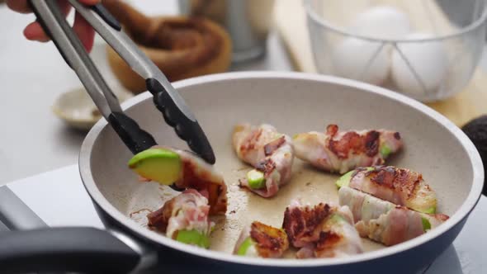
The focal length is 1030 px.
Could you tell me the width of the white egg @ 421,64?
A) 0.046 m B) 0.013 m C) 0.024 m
A) 0.046 m
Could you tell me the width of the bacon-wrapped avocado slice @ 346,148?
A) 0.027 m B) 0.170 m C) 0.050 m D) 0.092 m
A) 0.027 m
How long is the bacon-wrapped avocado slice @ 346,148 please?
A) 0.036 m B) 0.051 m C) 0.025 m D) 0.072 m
D) 0.072 m
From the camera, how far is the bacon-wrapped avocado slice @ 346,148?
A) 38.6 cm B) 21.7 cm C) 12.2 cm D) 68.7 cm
D) 68.7 cm
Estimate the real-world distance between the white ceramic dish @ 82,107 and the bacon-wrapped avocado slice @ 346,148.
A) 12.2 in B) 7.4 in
A) 12.2 in
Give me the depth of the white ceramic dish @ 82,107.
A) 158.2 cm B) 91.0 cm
B) 91.0 cm
